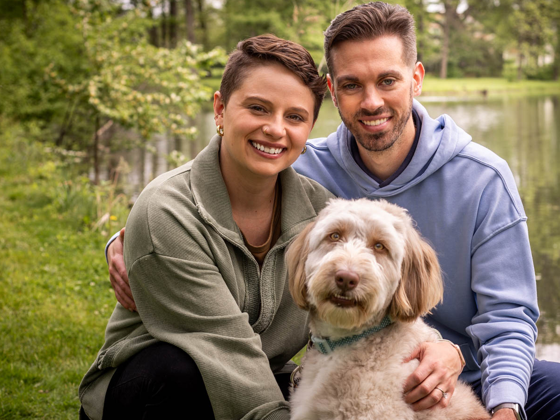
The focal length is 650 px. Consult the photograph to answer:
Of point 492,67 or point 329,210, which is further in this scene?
point 492,67

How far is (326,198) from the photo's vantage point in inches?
122

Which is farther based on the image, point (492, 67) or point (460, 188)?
point (492, 67)

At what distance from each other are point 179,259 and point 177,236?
0.09m

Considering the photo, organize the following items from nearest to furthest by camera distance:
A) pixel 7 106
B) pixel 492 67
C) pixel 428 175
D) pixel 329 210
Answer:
1. pixel 329 210
2. pixel 428 175
3. pixel 7 106
4. pixel 492 67

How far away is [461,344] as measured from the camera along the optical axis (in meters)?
2.92

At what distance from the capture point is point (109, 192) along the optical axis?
30.8 ft

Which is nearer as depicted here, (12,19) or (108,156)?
(108,156)

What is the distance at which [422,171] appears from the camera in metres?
3.01

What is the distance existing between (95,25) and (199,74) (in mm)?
2013

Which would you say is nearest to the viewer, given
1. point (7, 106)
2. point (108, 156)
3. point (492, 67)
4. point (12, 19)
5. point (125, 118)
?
point (125, 118)

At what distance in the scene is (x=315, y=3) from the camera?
3174 centimetres

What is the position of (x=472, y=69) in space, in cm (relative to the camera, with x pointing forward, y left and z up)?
(5254, -1582, 1158)

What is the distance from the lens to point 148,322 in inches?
105

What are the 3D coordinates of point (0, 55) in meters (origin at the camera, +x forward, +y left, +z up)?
(16.03, 6.56, 3.64)

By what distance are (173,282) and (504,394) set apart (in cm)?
135

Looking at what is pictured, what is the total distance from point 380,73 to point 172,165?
985 centimetres

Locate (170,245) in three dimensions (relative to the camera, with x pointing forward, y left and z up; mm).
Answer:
(2587, 428, -141)

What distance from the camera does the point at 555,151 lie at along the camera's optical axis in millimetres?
15928

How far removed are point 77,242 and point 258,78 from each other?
17.9 feet

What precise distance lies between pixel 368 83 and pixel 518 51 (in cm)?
5256

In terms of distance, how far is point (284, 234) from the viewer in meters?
2.86

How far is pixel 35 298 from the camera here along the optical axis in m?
5.91
